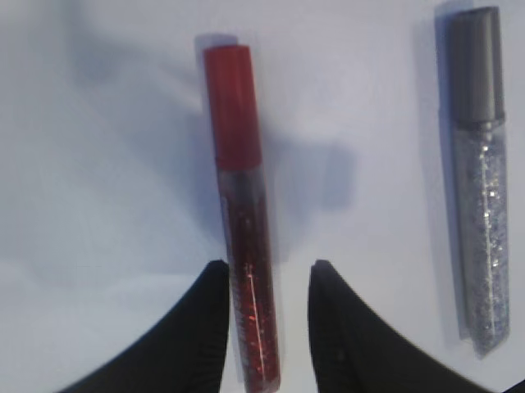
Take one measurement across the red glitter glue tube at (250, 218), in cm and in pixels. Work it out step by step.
Real size ~ 1.3 cm
Edge pixels: (223, 222), (266, 217)
Apparent size = sqrt((266 - 223)**2 + (222 - 217)**2) = 43 px
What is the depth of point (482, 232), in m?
0.135
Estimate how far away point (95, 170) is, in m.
0.118
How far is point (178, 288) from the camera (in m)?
0.138
